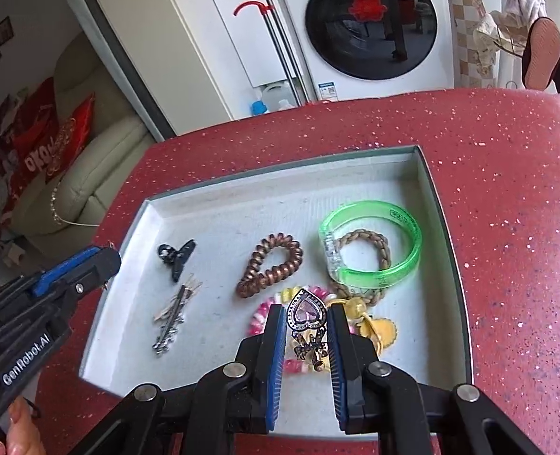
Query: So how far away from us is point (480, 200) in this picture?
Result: 8 in
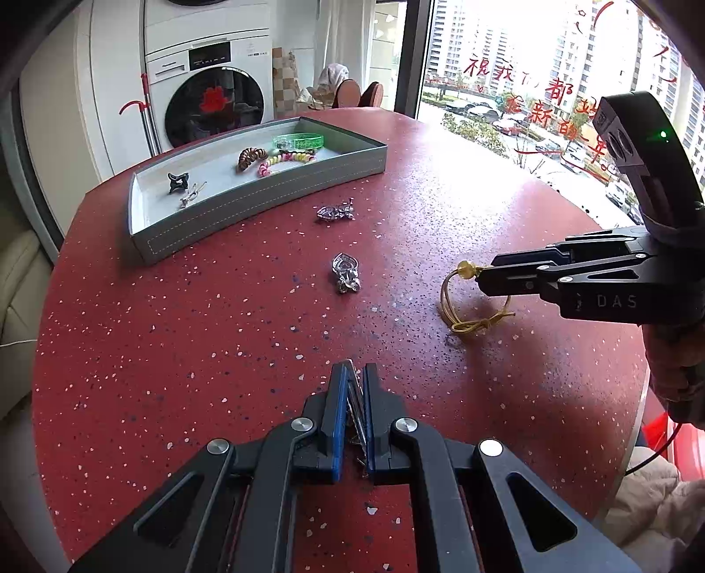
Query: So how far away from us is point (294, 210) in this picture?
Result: 10 in
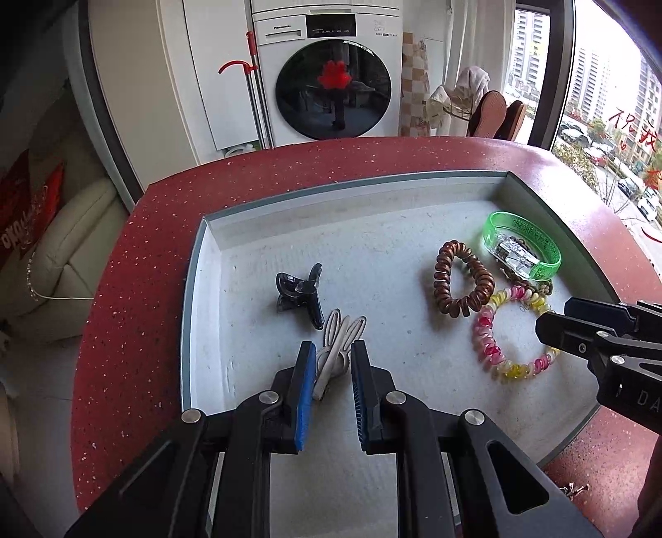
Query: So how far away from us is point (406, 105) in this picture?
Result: 39 in
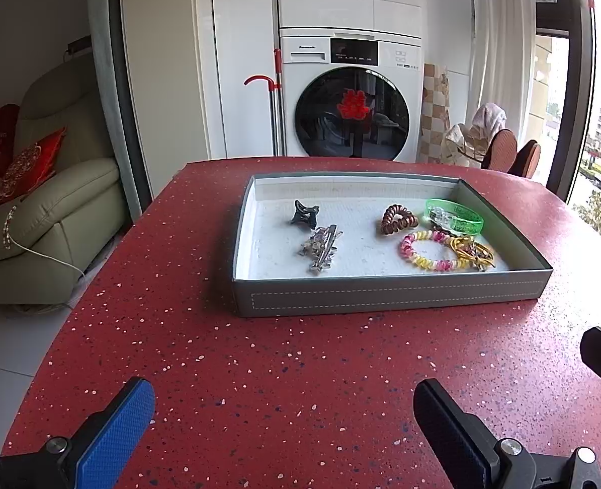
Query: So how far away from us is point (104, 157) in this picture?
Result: 42 in
